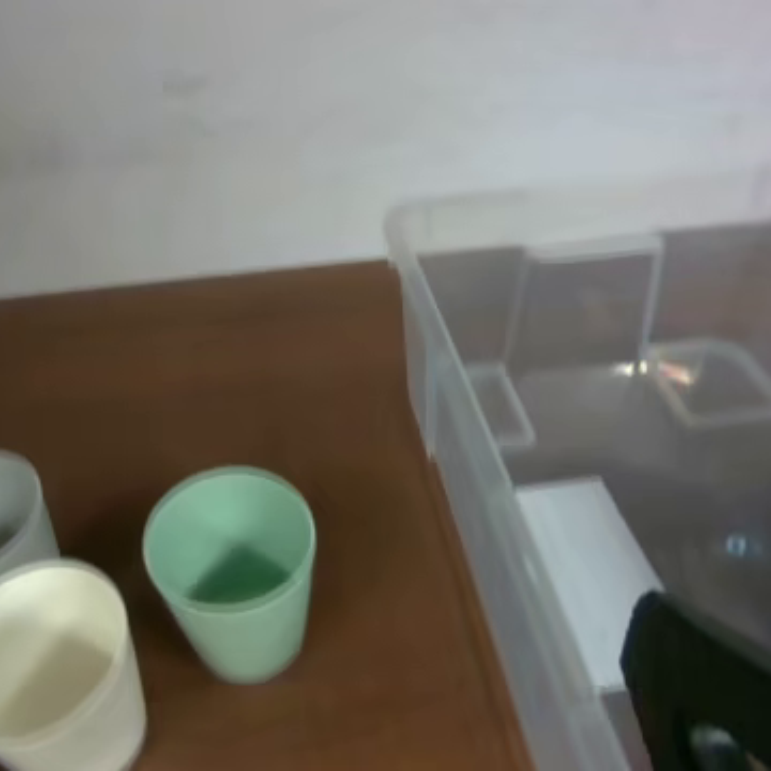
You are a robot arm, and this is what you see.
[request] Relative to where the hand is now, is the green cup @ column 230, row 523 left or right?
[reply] left
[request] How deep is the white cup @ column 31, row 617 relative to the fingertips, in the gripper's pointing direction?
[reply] 17 cm
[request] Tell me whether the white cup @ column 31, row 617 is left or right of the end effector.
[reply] left
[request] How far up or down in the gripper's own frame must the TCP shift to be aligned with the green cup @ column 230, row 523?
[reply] 15 cm down
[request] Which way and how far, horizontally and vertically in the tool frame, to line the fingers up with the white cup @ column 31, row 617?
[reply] 12 cm left and 16 cm down
